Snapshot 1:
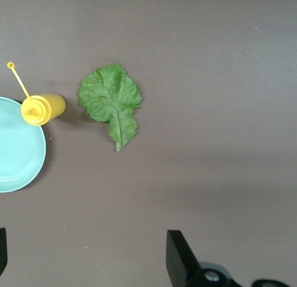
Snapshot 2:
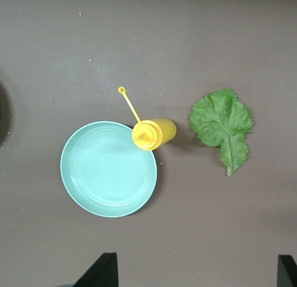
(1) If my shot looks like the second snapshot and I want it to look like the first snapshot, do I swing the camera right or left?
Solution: right
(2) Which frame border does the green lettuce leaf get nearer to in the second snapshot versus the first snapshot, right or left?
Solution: right
